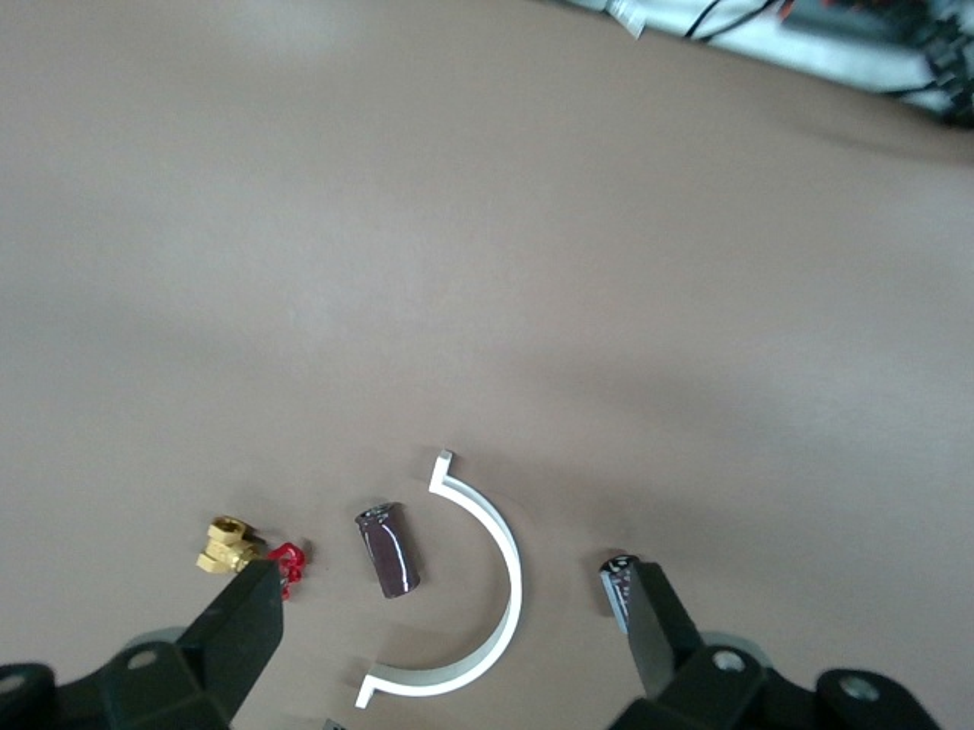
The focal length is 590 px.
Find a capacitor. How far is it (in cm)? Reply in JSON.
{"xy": [385, 549], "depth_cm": 41.9}
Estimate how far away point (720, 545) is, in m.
0.432
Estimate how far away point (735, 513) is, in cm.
43.0
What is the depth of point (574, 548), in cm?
43.8
